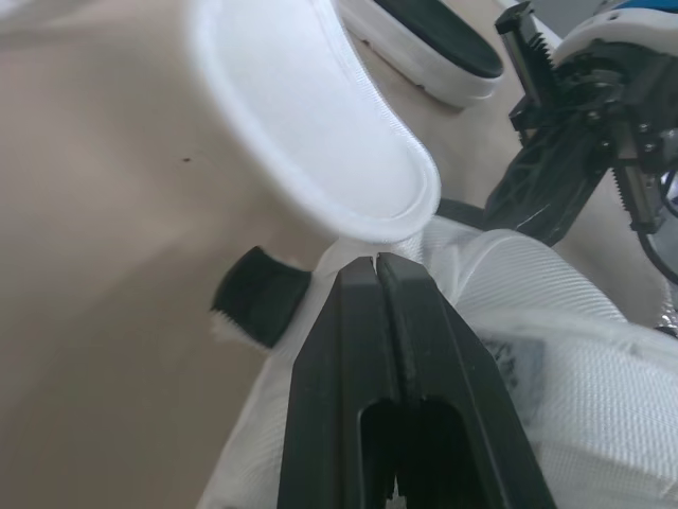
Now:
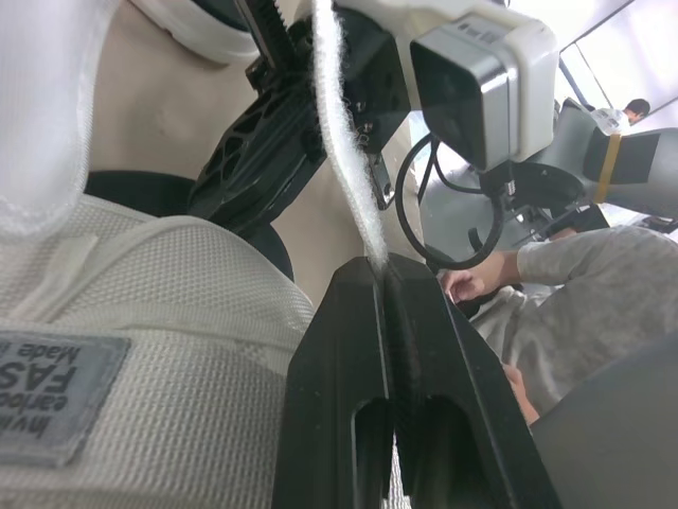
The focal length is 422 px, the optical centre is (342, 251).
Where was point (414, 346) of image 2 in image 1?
on the gripper
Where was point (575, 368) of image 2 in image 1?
out of view
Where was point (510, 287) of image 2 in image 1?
out of view
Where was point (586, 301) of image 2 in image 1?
out of view
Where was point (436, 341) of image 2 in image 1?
on the gripper
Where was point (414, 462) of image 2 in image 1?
on the gripper
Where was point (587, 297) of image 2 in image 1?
out of view
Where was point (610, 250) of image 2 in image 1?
out of view
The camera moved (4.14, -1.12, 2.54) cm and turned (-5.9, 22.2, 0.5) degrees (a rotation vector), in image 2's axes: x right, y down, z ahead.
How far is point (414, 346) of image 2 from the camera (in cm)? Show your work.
Match in image 1: it moves with the camera, so can't triangulate
Estimated depth ≈ 6.2 cm
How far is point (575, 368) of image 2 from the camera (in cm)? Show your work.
Match in image 1: out of view, so can't triangulate
Estimated depth ≈ 79.2 cm
